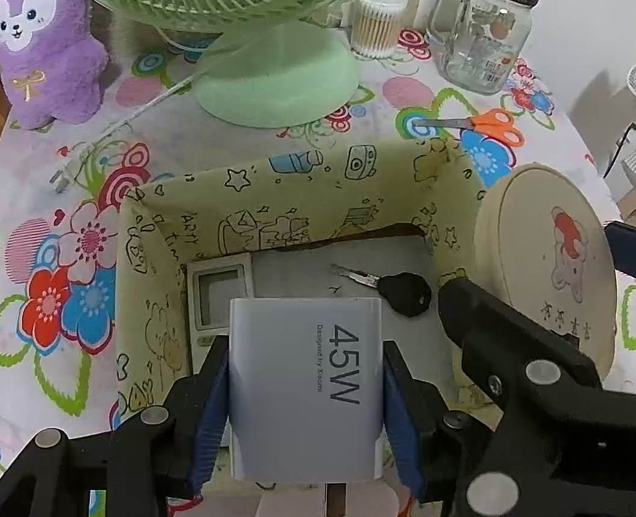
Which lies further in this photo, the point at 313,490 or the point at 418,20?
the point at 418,20

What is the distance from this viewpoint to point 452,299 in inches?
3.85

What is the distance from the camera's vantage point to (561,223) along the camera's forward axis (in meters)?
0.108

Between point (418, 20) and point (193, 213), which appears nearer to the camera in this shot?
point (193, 213)

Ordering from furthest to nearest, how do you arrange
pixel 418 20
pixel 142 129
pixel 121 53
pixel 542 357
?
pixel 418 20
pixel 121 53
pixel 142 129
pixel 542 357

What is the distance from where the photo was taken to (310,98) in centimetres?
32.5

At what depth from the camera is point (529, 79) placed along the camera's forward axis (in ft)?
1.294

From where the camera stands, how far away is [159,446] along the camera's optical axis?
68 millimetres

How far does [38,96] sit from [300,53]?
0.283 meters

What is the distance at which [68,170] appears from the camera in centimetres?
29.2

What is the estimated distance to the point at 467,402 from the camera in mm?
209

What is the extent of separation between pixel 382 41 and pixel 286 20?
0.603 ft

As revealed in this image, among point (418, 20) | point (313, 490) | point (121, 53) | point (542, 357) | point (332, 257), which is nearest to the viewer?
point (542, 357)

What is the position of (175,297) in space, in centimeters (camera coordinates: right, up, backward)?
(-8.9, -2.5, -21.8)

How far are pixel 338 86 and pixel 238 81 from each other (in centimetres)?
9.9

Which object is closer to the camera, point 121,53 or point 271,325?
point 271,325

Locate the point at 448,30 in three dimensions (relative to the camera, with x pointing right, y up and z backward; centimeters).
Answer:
(15.2, 25.8, -34.4)

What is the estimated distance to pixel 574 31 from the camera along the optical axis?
1.403 ft

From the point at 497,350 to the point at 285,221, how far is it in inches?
6.54

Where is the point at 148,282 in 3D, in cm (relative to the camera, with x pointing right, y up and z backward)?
(-8.8, -1.3, -17.8)

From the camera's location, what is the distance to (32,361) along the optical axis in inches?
8.81

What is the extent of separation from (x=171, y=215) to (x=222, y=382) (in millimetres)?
132

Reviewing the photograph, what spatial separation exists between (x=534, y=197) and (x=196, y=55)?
15.77 inches
